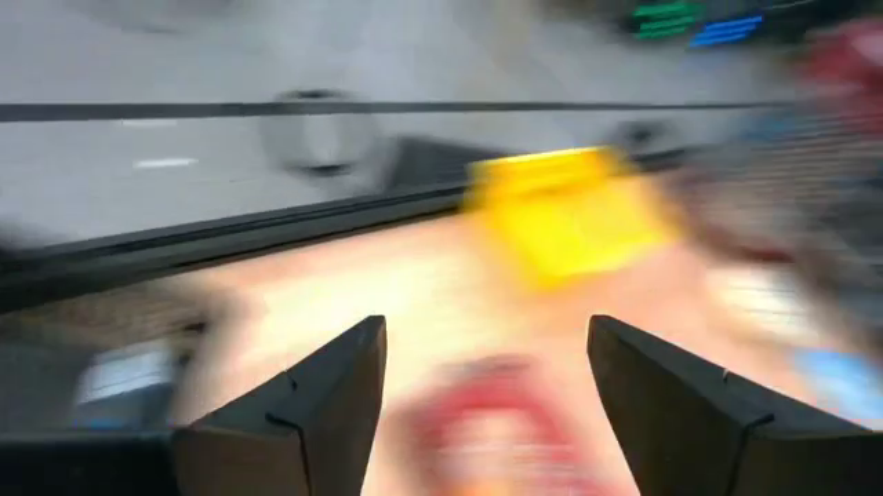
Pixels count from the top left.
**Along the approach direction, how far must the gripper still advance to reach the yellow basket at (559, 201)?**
Close to 33.3 centimetres.

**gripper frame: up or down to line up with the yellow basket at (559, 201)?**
You'd move down.

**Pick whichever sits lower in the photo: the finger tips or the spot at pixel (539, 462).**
The spot at pixel (539, 462) is lower in the photo.

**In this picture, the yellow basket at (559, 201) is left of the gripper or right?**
Hmm, right.

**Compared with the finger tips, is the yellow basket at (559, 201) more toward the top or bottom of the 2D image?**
The yellow basket at (559, 201) is nearer the top of the 2D image than the finger tips.

